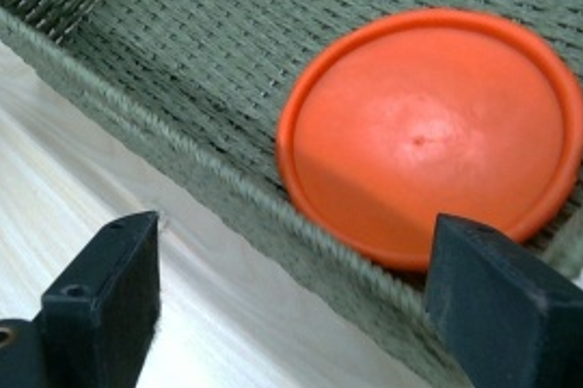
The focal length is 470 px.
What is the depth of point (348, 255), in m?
0.131
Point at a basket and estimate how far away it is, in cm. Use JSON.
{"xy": [173, 37], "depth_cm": 35.6}
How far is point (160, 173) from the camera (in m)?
0.314
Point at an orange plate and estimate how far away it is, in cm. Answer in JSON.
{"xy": [435, 117], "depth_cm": 24.6}
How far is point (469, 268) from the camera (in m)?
0.085
